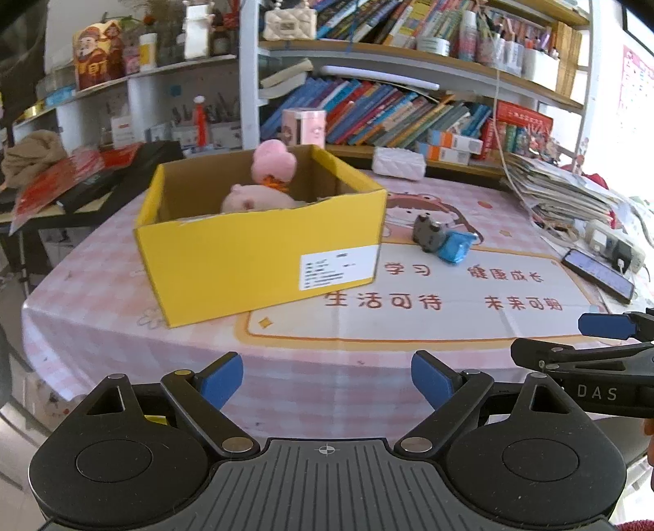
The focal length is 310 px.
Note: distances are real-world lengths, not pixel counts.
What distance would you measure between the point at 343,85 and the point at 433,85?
236 millimetres

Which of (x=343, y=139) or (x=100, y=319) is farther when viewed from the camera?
(x=343, y=139)

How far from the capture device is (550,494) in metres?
0.036

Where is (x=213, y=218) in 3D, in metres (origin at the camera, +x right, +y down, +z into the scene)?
(-0.093, -0.052, 0.232)

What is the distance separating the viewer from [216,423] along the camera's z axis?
0.067 m

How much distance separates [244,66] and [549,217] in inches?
31.09

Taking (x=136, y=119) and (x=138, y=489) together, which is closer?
(x=138, y=489)

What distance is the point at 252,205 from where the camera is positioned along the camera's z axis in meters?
0.336

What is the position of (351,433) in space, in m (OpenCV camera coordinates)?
(0.028, 0.184, 0.340)

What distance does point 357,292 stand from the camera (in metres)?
0.343

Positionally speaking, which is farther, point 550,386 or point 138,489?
point 550,386

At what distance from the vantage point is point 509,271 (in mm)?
396

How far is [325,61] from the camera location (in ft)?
2.198

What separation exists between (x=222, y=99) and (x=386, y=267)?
2.677 feet

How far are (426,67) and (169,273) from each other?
81.1 cm

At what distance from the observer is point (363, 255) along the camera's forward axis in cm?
32.3

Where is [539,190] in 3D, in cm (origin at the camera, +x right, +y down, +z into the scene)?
(45.7, -19.9, 52.7)

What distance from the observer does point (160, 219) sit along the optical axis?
12.08 inches

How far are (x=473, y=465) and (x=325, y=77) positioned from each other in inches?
33.66

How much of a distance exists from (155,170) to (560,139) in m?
1.334

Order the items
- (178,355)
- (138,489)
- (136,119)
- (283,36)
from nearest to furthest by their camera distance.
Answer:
(138,489)
(178,355)
(283,36)
(136,119)

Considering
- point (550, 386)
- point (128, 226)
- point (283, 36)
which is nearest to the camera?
point (550, 386)

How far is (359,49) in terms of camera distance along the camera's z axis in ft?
1.846
